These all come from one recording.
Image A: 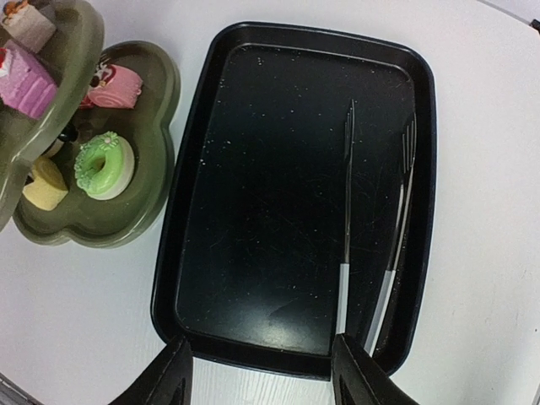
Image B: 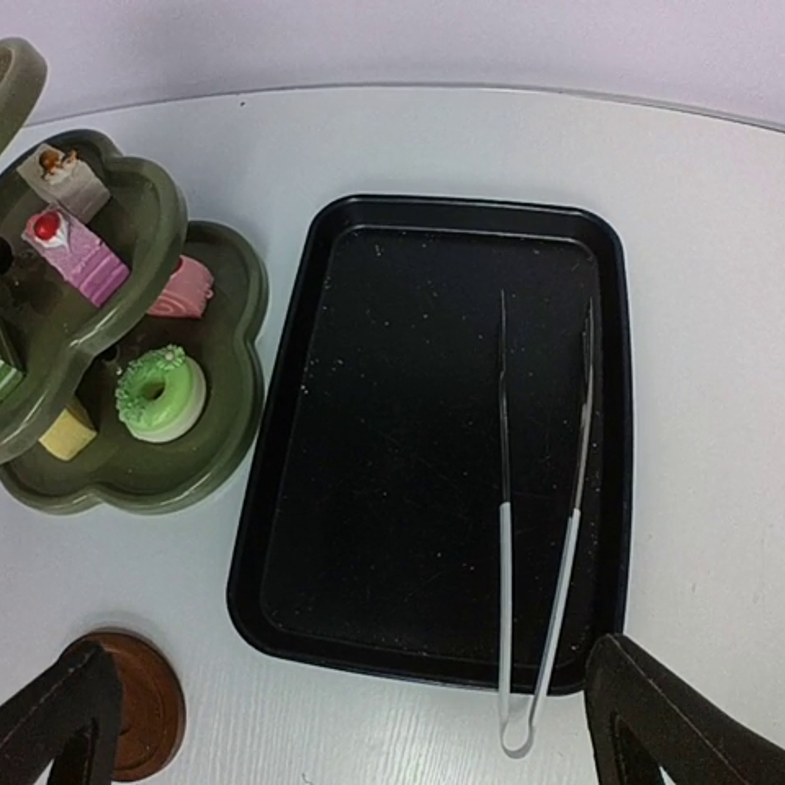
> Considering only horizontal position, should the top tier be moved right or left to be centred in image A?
right
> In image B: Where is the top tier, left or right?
left
